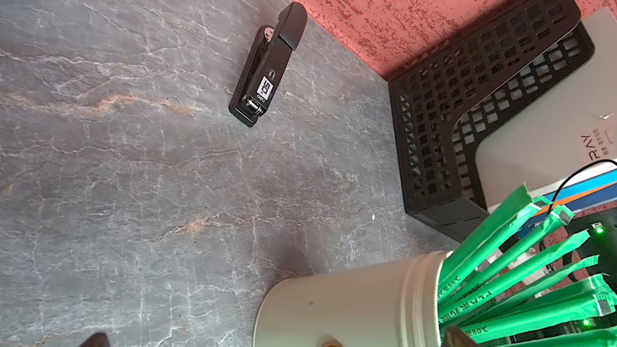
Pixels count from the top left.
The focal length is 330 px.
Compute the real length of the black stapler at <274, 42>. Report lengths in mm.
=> Somewhere around 144 millimetres.
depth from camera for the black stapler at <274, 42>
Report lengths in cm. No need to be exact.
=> The depth is 35 centimetres.
